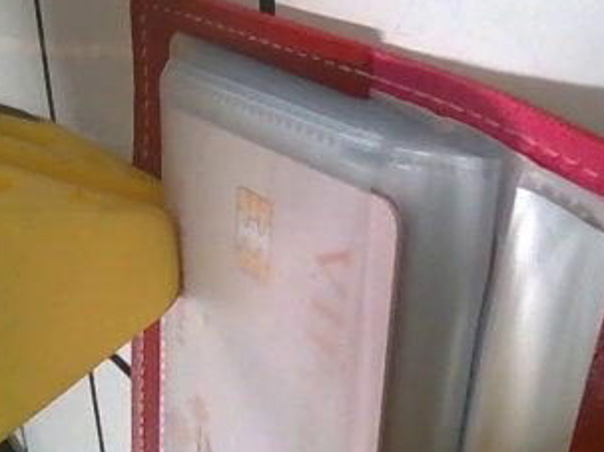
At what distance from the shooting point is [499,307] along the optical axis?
0.254 ft

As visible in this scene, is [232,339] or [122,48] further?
[122,48]

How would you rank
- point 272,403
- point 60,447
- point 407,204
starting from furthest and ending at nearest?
point 60,447 → point 272,403 → point 407,204

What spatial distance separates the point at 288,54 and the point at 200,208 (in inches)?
0.97

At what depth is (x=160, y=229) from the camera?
118 mm

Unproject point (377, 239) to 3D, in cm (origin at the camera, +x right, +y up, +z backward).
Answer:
(0.8, -0.1, -7.8)

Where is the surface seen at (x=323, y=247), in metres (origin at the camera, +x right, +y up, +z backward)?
(0.003, -0.003, -0.087)

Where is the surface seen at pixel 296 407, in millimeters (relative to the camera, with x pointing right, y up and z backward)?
(-1, -22, -96)

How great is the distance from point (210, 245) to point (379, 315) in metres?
0.04

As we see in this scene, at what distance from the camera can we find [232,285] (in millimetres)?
106

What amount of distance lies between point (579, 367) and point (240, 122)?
0.05 metres

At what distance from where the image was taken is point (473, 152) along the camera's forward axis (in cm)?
7.5

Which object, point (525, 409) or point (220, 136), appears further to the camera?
point (220, 136)

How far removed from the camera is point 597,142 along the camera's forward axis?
0.223 feet

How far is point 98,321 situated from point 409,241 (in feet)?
0.18

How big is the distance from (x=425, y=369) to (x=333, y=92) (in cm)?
3.5

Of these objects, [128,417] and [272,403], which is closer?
[272,403]

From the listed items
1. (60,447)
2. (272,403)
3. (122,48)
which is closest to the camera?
(272,403)

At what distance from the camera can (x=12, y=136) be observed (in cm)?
13.5

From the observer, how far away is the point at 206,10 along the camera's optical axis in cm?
12.0

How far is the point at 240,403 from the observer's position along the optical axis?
0.356ft

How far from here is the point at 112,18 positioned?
0.16 metres
